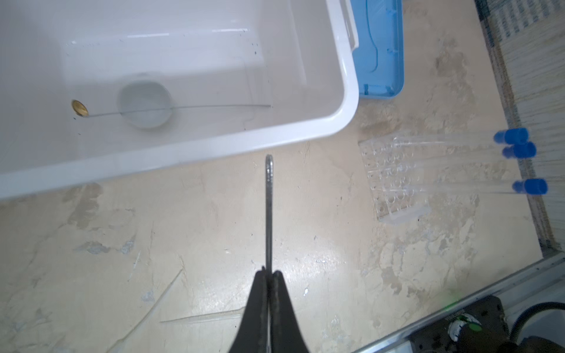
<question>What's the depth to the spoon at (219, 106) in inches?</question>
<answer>11.9</answer>
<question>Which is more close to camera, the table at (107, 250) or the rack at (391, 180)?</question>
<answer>table</answer>
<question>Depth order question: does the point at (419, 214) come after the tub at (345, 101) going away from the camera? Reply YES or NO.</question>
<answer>YES</answer>
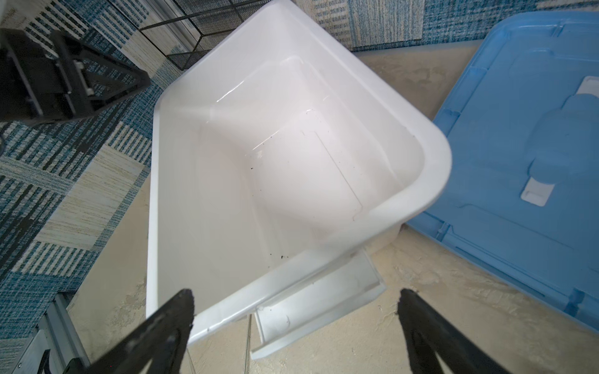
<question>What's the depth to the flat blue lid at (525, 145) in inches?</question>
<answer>9.6</answer>
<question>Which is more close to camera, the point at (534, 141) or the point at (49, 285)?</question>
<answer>point at (534, 141)</answer>
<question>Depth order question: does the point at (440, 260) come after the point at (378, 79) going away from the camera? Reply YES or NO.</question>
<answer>YES</answer>
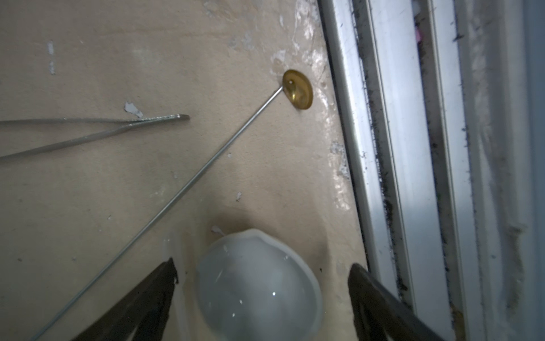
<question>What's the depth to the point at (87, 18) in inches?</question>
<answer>3.9</answer>
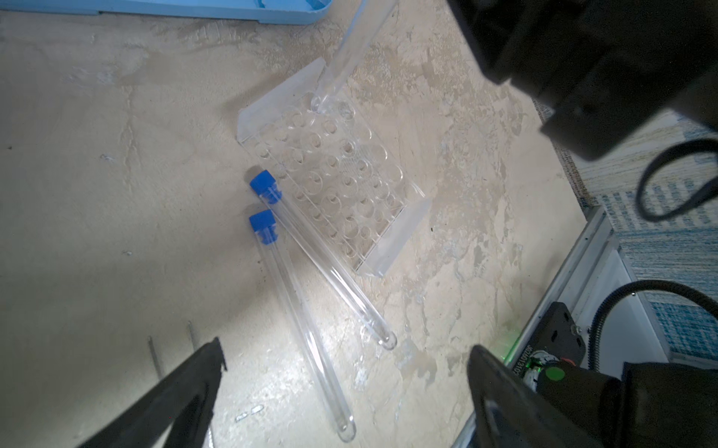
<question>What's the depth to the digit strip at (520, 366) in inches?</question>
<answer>10.4</answer>
